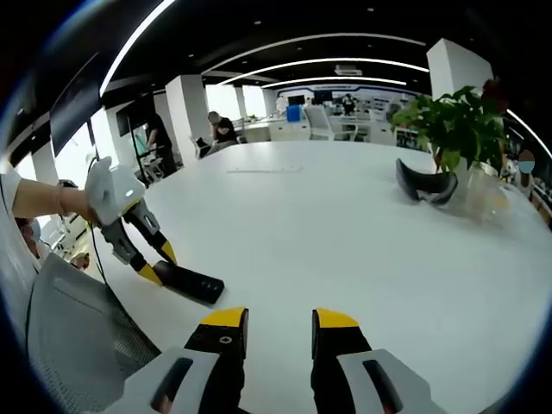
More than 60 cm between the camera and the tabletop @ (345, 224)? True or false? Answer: False.
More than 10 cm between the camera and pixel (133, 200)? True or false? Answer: True.
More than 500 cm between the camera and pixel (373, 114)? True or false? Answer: False.
